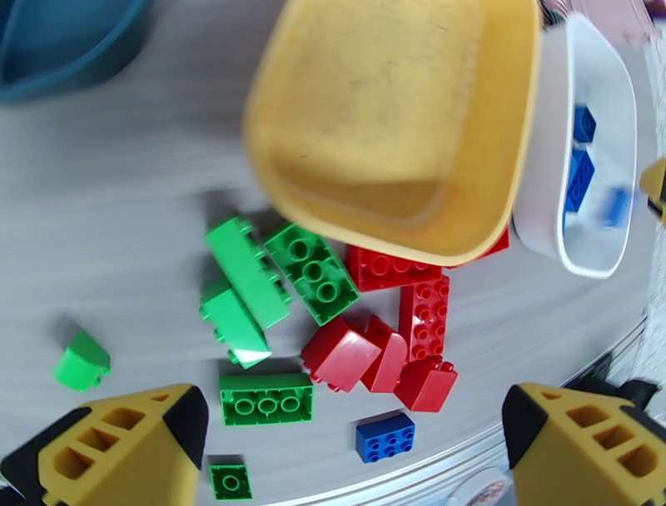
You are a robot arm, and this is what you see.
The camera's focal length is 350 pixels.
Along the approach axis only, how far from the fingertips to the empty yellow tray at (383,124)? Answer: Approx. 18.1cm.
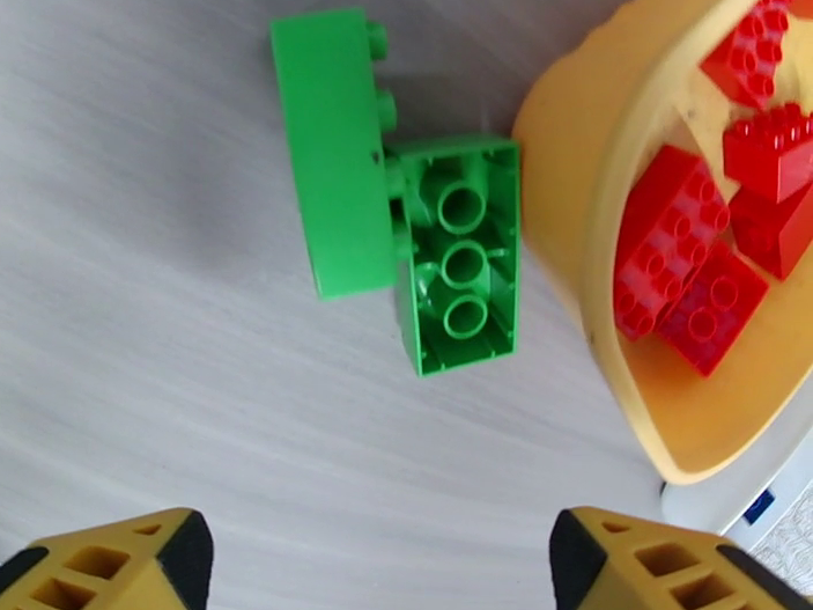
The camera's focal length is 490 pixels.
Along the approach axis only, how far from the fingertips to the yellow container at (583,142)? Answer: Approx. 3.6cm.
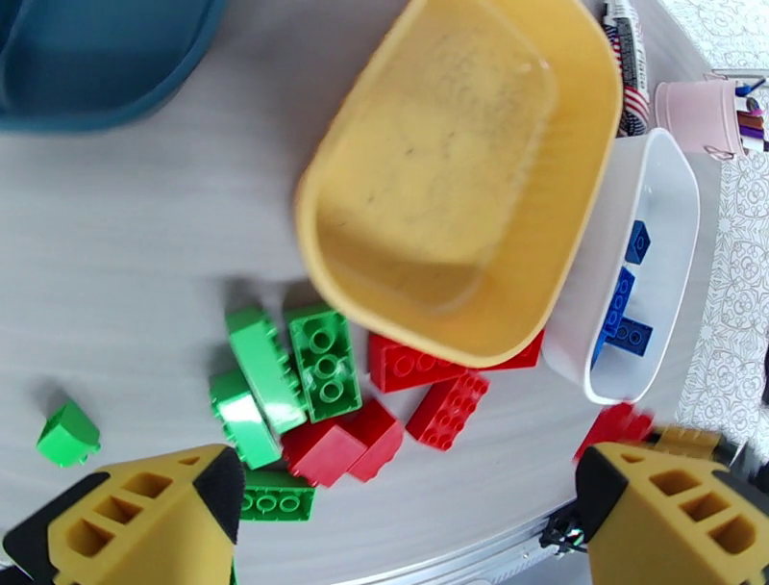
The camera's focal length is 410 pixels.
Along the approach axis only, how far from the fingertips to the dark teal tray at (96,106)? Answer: Approx. 11.3cm.
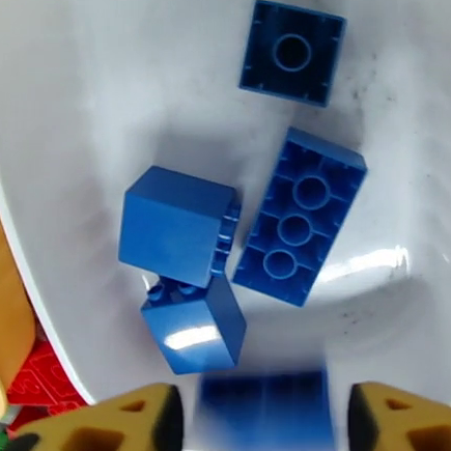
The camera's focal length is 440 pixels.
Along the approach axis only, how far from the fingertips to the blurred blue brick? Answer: Approx. 5.0cm.
